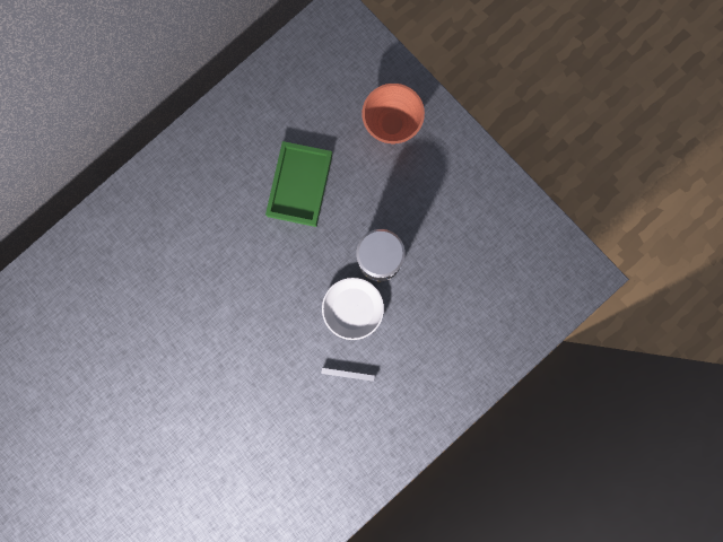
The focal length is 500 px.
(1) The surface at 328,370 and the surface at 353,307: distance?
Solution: 114 mm
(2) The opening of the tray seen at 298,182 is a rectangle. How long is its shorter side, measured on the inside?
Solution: 74 mm
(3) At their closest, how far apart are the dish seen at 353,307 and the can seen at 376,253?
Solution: 7 mm
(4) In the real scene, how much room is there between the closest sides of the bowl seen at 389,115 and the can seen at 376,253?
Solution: 153 mm
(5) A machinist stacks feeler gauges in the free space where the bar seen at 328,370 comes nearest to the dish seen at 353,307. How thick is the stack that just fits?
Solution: 53 mm
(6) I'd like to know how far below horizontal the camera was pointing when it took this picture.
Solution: 85 deg
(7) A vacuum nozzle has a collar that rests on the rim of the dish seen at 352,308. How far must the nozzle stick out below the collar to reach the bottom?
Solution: 21 mm
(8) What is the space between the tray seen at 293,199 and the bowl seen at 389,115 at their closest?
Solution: 73 mm
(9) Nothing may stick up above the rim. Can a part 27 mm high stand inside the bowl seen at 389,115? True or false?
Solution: True
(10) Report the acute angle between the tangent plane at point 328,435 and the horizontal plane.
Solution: 0 deg
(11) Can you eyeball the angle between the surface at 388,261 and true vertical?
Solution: 90 deg
